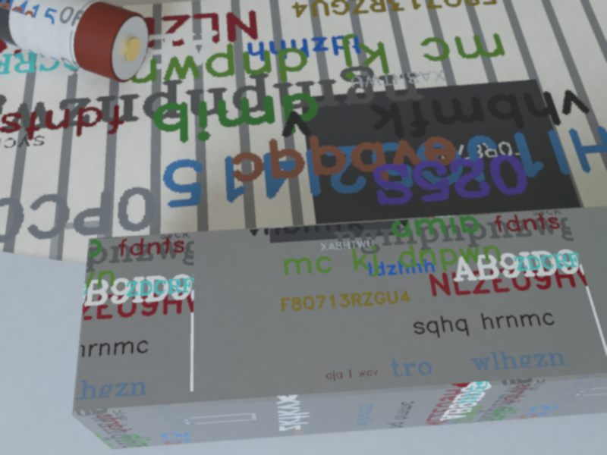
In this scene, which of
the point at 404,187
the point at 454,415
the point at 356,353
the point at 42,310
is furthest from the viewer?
the point at 404,187

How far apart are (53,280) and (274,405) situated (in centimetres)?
9.4

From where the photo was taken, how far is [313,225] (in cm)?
18.2

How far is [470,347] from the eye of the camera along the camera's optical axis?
0.166 m

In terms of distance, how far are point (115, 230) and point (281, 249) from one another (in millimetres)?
75

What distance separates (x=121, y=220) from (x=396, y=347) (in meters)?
0.110

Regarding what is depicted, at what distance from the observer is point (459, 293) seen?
6.79 inches

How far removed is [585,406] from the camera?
18.7cm

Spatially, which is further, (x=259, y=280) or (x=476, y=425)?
(x=476, y=425)

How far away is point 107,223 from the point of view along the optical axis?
0.750ft

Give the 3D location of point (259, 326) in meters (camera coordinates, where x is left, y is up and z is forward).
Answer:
(0.011, -0.024, 0.168)

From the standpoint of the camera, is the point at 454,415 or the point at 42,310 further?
the point at 42,310

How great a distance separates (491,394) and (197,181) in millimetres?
122

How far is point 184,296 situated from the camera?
172mm

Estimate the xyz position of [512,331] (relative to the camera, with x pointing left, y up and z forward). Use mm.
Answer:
(-52, -26, 168)

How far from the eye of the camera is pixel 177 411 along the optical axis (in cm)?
16.2

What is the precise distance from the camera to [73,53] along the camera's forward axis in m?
0.245

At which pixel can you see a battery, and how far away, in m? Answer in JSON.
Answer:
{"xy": [78, 34], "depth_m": 0.240}
